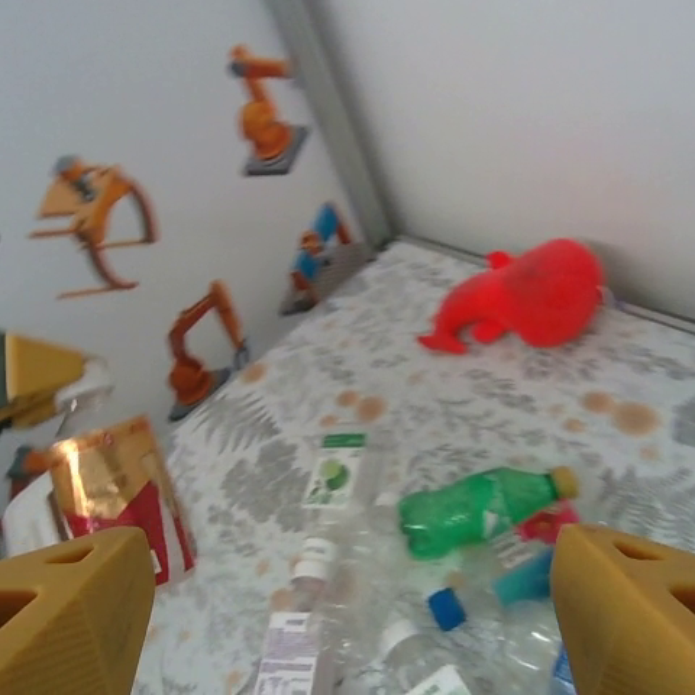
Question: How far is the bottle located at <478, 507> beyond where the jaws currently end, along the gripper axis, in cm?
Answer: 31.5

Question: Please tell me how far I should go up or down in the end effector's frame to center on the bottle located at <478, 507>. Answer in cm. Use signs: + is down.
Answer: 27.4

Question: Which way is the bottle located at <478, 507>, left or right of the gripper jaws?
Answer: right

